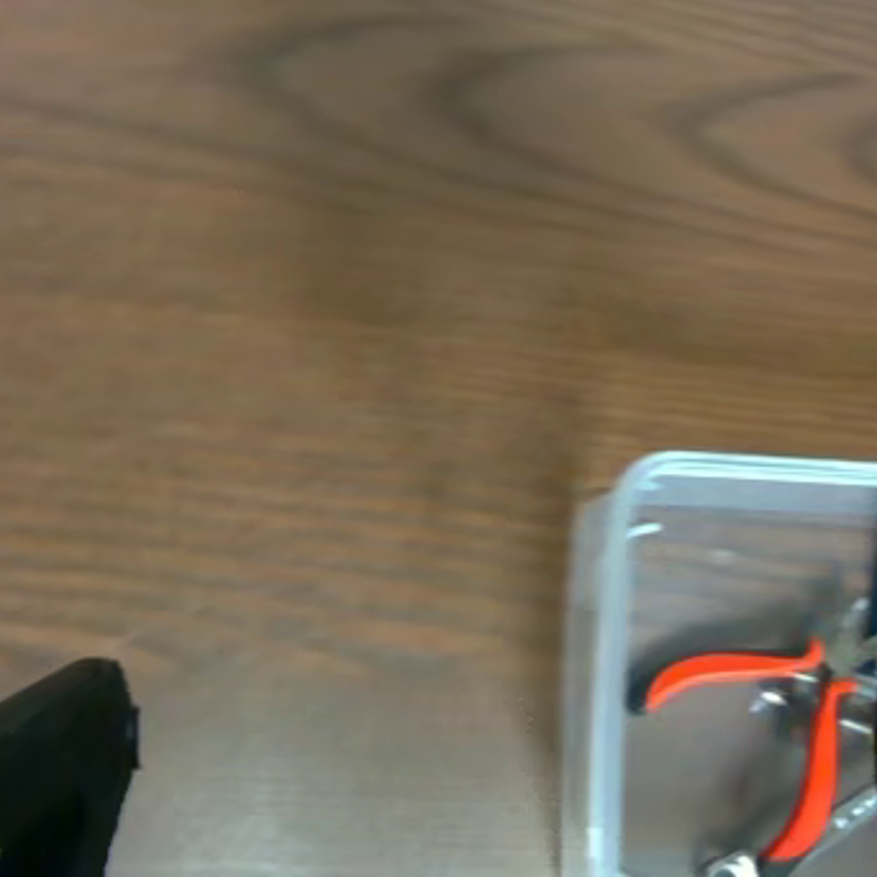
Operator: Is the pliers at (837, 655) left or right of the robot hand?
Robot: Looks like right.
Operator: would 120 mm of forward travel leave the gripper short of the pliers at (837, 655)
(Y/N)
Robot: Y.
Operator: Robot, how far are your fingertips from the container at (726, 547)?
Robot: Distance is 11.1 in.
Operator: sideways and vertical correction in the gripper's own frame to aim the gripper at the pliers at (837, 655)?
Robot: Move the gripper 5.3 in to the right and 6.4 in down.
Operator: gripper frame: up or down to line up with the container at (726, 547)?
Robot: Move down.
